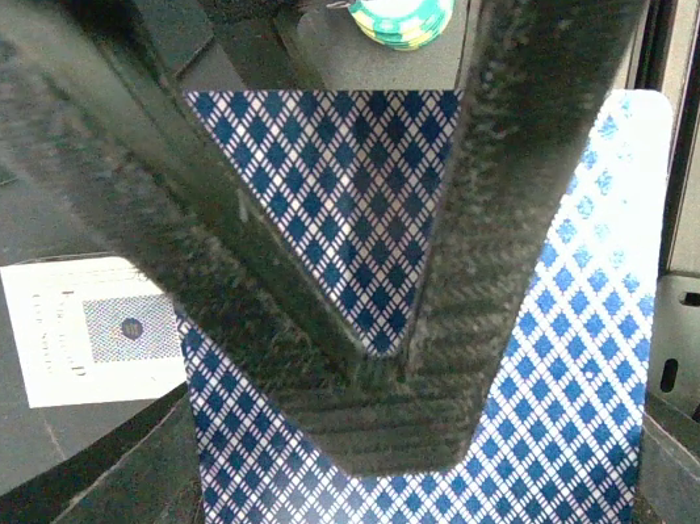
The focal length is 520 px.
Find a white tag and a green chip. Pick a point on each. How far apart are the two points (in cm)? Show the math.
White tag: at (87, 326), depth ≈ 22.1 cm
Green chip: at (402, 15), depth ≈ 19.8 cm
Difference across the image ≈ 18.5 cm
Depth difference = 22.1 - 19.8 = 2.3 cm
Straight-line distance = sqrt(difference across the image^2 + depth difference^2) = sqrt(18.5^2 + 2.3^2) = 18.6 cm
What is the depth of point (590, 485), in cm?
7.6
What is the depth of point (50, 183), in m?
0.041
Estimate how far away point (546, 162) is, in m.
0.041
